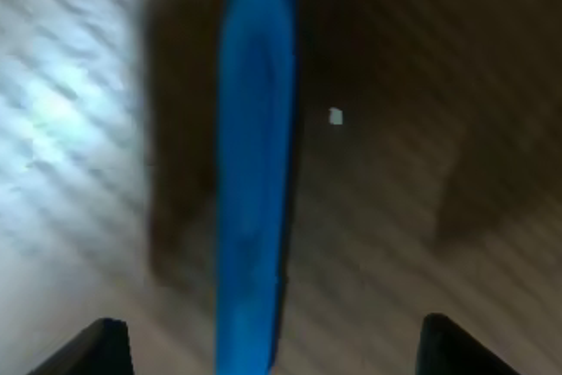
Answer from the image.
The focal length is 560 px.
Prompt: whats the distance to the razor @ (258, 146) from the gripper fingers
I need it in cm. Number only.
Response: 3.4

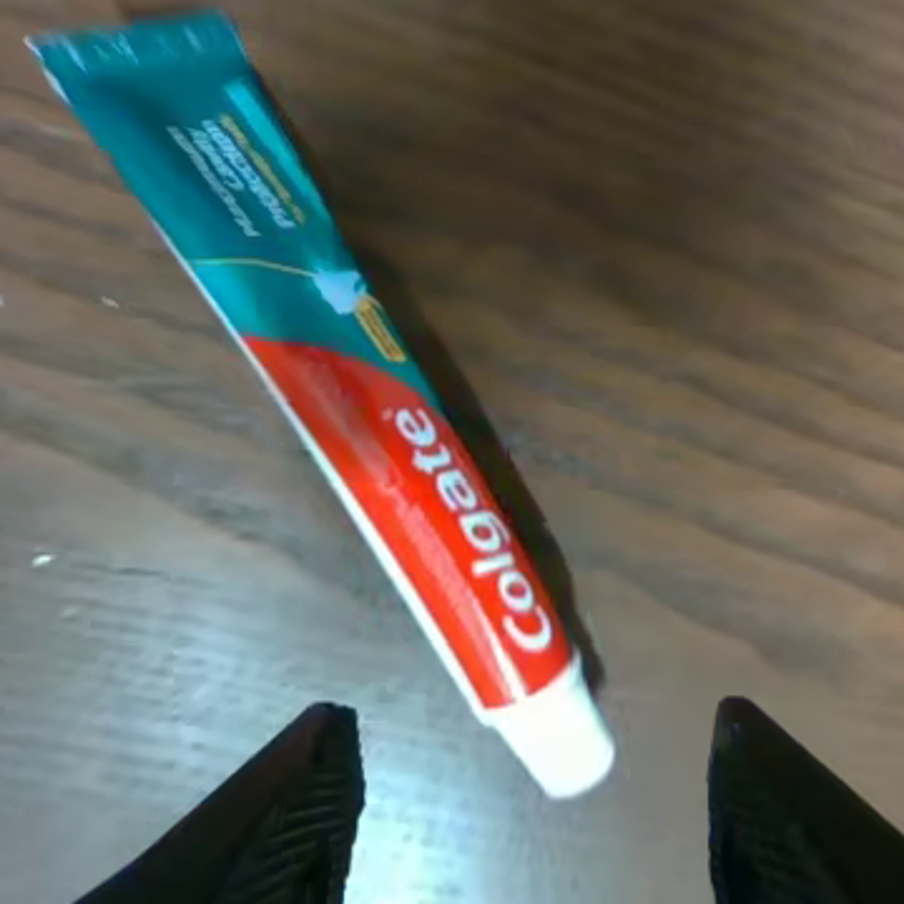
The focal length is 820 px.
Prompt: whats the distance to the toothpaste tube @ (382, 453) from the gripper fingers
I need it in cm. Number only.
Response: 5.0

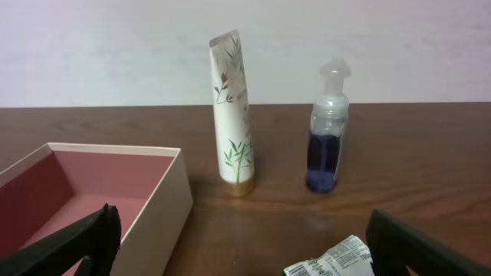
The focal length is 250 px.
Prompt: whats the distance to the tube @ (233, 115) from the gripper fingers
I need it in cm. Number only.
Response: 19.5

